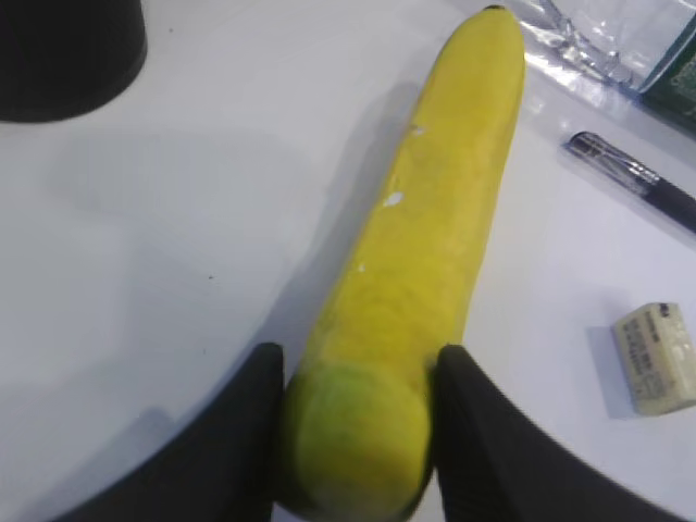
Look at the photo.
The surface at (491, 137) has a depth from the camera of 16.0 centimeters.
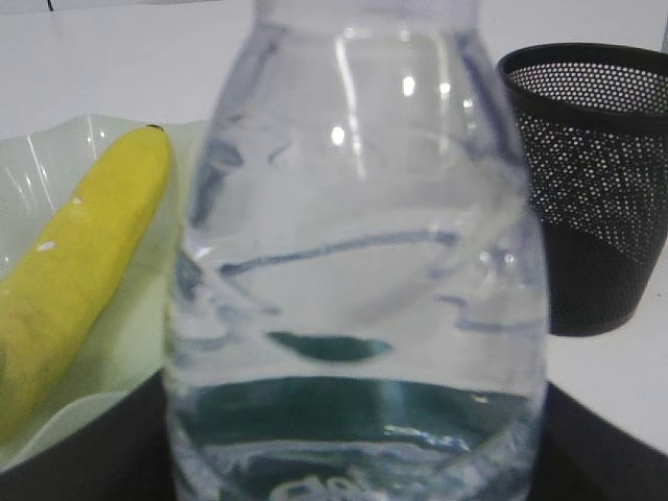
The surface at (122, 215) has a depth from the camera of 24.1 centimeters.
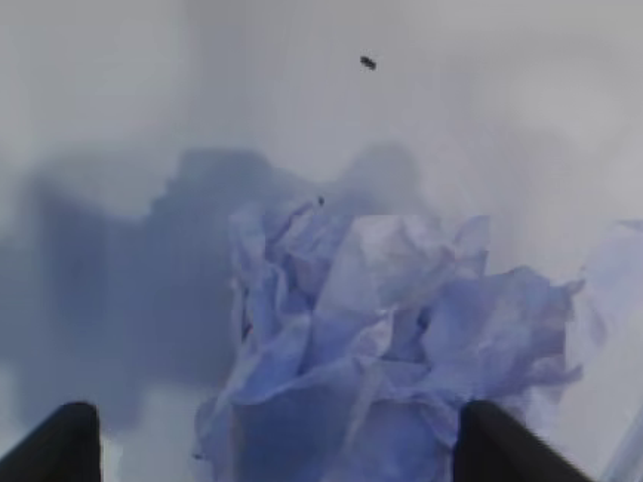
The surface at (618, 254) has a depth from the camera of 14.5 centimeters.
